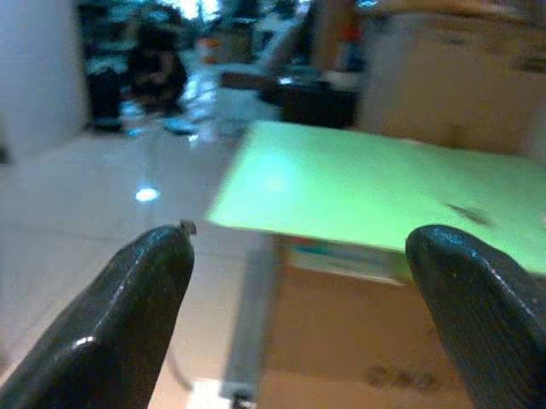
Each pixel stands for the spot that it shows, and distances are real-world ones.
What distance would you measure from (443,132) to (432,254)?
84.2cm

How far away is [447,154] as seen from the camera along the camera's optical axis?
765 mm

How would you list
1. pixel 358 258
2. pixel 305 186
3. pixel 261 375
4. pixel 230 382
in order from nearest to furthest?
1. pixel 358 258
2. pixel 305 186
3. pixel 261 375
4. pixel 230 382

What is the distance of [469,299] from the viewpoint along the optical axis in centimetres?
7.3

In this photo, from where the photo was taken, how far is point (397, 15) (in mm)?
823

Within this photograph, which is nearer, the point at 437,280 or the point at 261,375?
the point at 437,280

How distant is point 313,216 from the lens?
1.319 ft

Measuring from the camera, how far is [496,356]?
0.212 feet

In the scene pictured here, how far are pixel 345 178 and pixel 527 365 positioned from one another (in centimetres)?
47.0

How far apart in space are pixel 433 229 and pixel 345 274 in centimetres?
31.7

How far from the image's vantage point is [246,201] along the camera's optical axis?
41.3 centimetres

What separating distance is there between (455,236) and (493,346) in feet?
0.09

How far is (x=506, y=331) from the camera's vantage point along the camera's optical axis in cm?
6.3

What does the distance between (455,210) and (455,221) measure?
39mm

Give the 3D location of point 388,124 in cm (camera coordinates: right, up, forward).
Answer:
(26.9, 19.5, 82.5)

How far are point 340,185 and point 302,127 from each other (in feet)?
1.13

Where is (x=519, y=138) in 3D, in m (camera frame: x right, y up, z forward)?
(0.590, 0.165, 0.829)

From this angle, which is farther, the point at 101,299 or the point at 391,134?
the point at 391,134

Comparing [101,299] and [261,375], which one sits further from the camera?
[261,375]

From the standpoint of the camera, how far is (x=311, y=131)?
78.2cm

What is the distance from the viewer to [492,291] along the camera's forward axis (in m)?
0.07

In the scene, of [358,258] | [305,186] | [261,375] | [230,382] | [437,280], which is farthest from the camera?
[230,382]

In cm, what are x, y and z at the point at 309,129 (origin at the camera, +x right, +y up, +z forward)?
(7.7, 17.8, 79.6)
